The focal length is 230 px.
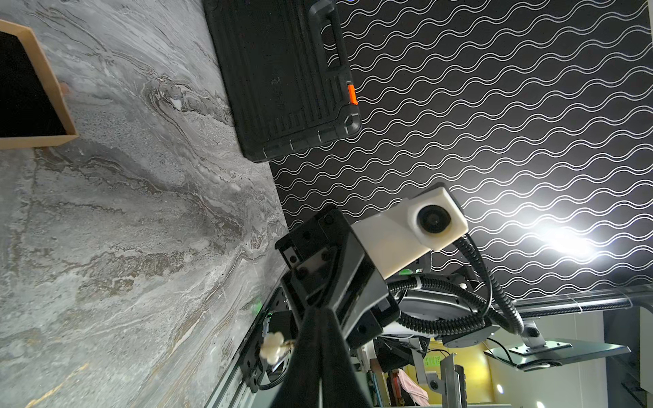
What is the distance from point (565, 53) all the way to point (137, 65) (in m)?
0.85

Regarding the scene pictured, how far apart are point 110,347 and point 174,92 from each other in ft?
1.09

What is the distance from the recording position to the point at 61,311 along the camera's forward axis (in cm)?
19.5

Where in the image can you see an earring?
(272,347)

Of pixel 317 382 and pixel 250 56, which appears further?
pixel 250 56

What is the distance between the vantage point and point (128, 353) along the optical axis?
0.24 metres

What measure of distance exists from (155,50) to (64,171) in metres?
0.23

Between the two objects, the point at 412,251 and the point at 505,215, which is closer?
the point at 412,251

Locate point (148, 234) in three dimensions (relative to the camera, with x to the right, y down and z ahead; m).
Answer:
(-0.215, 0.049, 0.283)

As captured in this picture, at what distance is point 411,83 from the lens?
0.61m

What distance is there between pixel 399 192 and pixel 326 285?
0.56 meters

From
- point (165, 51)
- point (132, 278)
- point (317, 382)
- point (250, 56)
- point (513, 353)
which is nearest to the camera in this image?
point (317, 382)

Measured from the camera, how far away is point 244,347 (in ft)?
1.34

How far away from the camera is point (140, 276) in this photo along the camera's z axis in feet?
0.87

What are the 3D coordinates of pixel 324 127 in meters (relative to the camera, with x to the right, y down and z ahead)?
(0.005, -0.130, 0.486)

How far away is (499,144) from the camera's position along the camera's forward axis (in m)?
0.59

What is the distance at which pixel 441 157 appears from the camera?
62.5 cm

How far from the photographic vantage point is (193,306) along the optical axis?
1.063 feet
